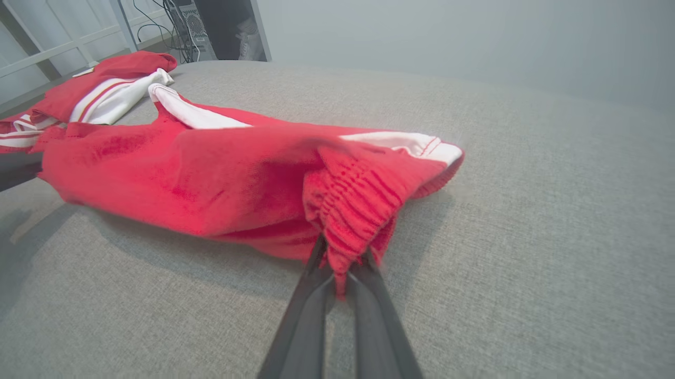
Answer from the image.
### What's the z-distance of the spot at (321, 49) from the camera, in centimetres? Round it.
It's roughly 69 centimetres from the lens.

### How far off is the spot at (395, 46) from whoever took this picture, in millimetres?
Somewhere near 593 millimetres.

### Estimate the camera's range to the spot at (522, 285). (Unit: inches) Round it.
Looks like 5 inches.

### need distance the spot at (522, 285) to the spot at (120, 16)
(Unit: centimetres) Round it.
About 151 centimetres.

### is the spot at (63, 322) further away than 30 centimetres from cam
No.

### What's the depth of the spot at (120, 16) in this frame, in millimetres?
The camera is 1016 millimetres from the spot at (120, 16).

